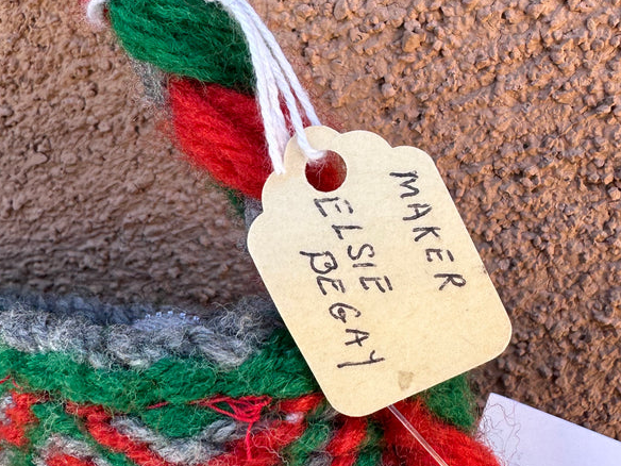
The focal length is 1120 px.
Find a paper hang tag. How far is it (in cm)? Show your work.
Pixel: (374, 272)
Edges: (306, 130), (433, 384)
Span in the image = sqrt((433 - 306)^2 + (384 - 130)^2) = 284 px
Actual span: about 4.3 cm
Distance from the camera = focal length * actual span / span in the image = 1120 * 4.3 / 284 = 17.0 cm
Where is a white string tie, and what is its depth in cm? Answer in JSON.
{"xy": [256, 39], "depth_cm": 16.8}
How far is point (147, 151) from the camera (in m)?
0.245
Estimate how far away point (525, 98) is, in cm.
21.9
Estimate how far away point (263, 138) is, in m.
0.174
